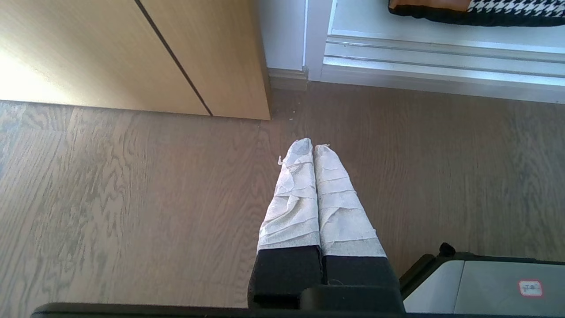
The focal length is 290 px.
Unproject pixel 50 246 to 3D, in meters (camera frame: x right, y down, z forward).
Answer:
(-0.567, 0.204, 0.705)

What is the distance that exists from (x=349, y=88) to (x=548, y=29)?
1.667 ft

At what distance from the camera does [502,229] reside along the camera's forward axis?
68.2 centimetres

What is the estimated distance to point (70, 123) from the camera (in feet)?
2.54

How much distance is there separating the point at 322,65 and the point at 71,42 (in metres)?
0.53

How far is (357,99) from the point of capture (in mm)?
778

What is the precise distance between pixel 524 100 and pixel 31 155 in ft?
4.30

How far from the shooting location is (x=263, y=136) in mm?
757

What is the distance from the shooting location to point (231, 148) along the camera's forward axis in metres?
0.75

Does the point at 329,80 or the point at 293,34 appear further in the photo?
the point at 329,80

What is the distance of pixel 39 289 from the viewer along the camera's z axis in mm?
682

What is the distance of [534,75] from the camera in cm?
71.3

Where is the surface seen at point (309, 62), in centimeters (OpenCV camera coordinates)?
(6.8, -24.8, 71.4)

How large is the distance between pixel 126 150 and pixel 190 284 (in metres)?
0.38

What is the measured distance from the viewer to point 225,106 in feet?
2.29

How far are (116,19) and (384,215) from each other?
66.0 cm

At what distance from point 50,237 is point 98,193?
15.3cm

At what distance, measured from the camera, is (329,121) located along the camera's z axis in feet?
2.51

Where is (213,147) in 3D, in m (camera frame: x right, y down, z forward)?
(-0.178, -0.041, 0.753)
